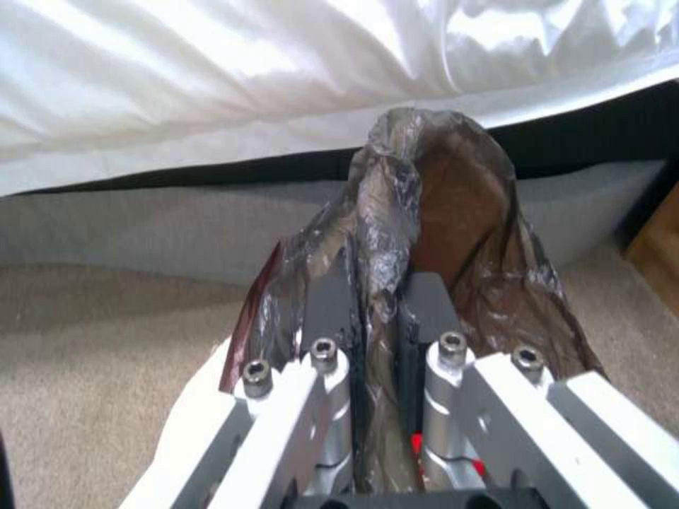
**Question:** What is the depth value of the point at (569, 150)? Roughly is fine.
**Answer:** The camera is 56 centimeters from the point at (569, 150).

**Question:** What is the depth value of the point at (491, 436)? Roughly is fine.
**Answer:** The camera is 8 centimeters from the point at (491, 436).

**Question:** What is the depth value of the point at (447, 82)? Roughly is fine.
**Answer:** The camera is 41 centimeters from the point at (447, 82).

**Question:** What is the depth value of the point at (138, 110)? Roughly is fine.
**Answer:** The camera is 35 centimeters from the point at (138, 110).

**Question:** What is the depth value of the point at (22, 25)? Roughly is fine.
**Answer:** The camera is 29 centimeters from the point at (22, 25).

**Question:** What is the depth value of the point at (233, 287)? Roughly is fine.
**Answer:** The camera is 69 centimeters from the point at (233, 287).

